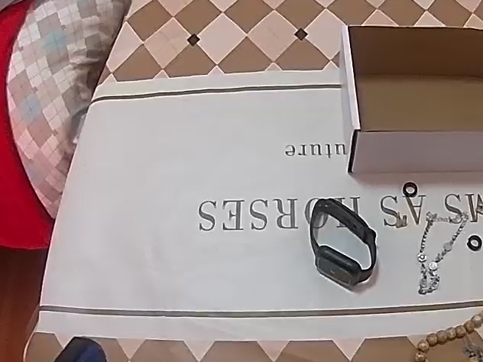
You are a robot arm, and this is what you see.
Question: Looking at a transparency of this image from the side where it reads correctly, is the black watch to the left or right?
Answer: right

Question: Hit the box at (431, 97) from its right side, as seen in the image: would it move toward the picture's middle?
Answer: yes

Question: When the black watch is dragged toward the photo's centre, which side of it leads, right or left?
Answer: left

